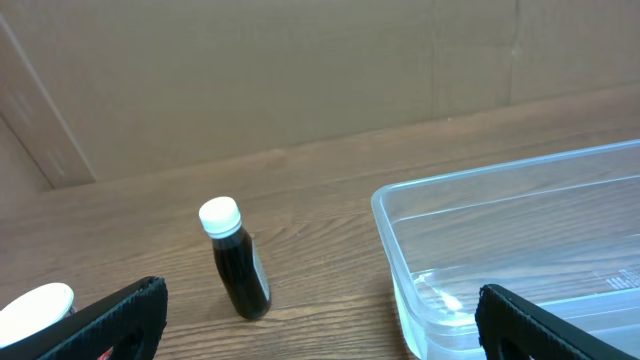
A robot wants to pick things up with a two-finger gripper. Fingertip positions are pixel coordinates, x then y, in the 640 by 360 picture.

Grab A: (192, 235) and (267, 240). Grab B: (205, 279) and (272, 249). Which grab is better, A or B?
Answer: A

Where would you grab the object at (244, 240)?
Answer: [[198, 253], [259, 226]]

